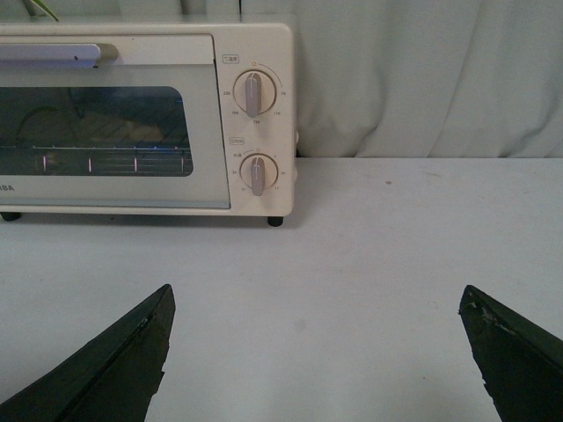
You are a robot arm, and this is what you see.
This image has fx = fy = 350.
From the viewpoint of this photo, the pale curtain at pixel (422, 79) is 475 millimeters away.
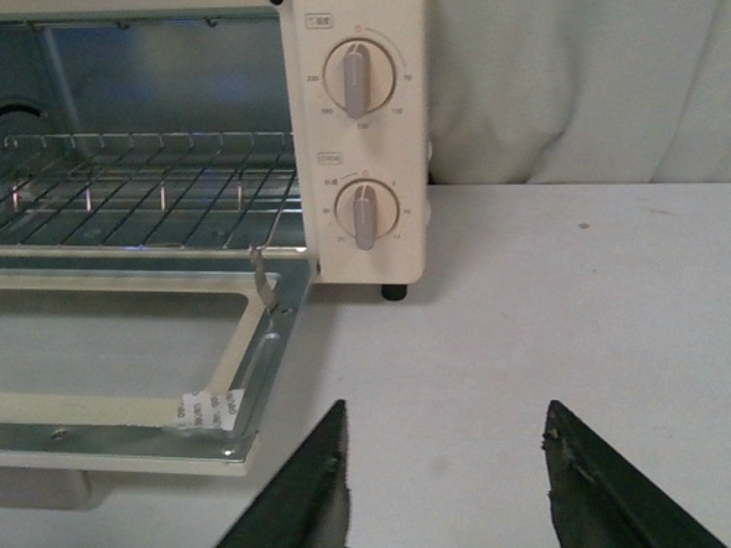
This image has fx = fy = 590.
From the viewpoint of this photo, the grey curtain at pixel (651, 57) is 465 millimeters away.
